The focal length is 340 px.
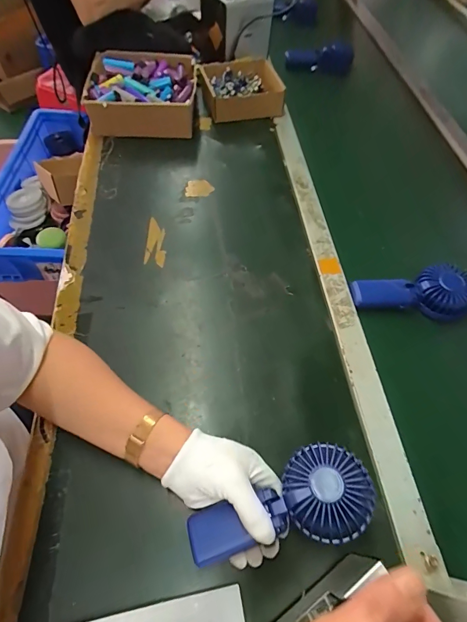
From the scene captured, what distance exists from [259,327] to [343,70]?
844mm

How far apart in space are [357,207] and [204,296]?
3.238 ft

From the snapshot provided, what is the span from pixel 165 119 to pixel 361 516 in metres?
0.69

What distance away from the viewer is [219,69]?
0.75 meters

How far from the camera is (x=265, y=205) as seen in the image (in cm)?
59.5

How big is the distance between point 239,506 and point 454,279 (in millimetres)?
443

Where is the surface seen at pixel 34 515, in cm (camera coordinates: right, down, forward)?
(-21.1, 21.6, 35.5)

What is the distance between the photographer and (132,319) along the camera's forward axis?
1.585 feet

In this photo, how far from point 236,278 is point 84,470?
32.3 centimetres

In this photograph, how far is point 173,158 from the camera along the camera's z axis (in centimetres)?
66.3

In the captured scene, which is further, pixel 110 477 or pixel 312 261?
pixel 312 261

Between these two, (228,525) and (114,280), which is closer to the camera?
(228,525)

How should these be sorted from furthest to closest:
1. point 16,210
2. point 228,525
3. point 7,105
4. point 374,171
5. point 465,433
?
point 7,105
point 374,171
point 16,210
point 465,433
point 228,525

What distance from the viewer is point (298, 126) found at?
105.0cm

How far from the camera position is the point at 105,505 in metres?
0.37

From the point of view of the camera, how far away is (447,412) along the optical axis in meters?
0.58

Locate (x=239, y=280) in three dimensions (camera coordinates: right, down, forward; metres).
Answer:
(0.010, -0.046, 0.520)

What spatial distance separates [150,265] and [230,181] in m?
0.24

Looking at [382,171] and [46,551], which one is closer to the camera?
[46,551]

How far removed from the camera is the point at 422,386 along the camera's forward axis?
23.65 inches

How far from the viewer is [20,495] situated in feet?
1.21

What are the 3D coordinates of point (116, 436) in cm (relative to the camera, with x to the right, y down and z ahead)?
(-11.9, 12.7, 34.0)

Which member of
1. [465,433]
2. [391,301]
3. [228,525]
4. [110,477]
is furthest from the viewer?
[465,433]
